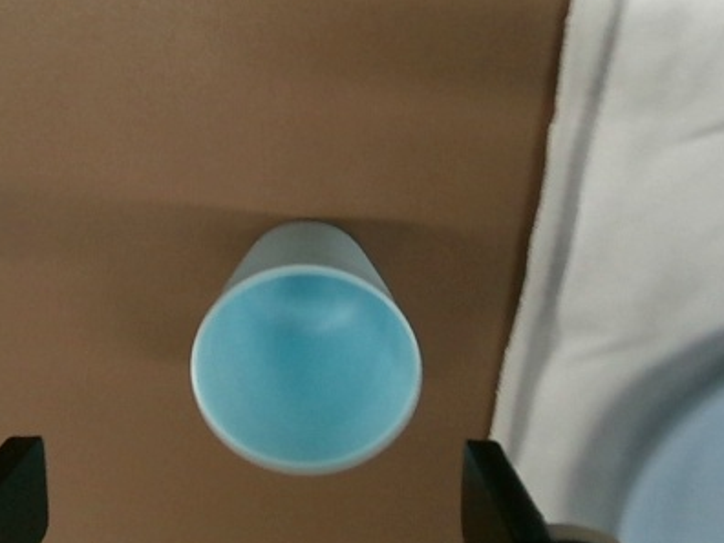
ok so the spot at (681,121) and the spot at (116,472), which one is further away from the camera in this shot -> spot at (116,472)
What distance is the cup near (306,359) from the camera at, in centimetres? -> 30.2
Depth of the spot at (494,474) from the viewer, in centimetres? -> 13.9
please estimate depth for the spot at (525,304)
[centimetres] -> 32.9
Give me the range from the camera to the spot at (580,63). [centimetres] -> 29.1
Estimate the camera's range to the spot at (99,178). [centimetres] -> 29.6
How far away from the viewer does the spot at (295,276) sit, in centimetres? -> 31.2
